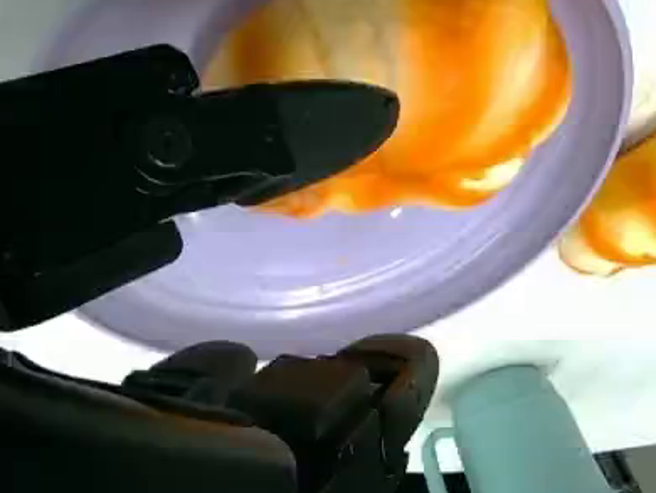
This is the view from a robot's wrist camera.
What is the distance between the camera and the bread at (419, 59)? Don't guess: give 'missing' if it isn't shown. about 6.0 inches
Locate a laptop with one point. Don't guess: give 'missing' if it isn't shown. missing
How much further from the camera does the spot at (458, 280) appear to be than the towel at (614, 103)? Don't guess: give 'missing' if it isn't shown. missing
